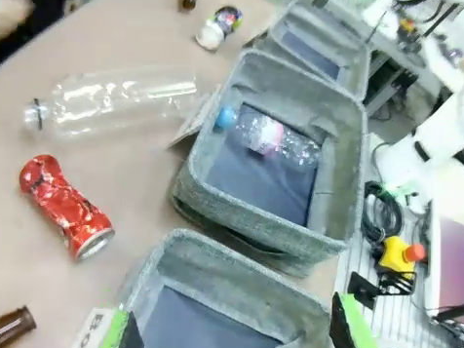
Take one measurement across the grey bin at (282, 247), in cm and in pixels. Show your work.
Actual span ~ 22.7 cm
Edge pixels: (203, 126), (362, 204)
Apparent span = sqrt((362 - 203)**2 + (204 - 126)**2) = 177 px
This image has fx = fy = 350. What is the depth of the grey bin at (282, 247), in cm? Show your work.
Depth = focal length * actual span / apparent span = 350 * 22.7 / 177 = 44.9 cm
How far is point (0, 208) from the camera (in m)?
0.36
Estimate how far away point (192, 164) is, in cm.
39.2
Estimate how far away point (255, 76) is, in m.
0.56
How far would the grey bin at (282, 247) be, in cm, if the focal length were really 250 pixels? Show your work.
Depth = focal length * actual span / apparent span = 250 * 22.7 / 177 = 32.1 cm
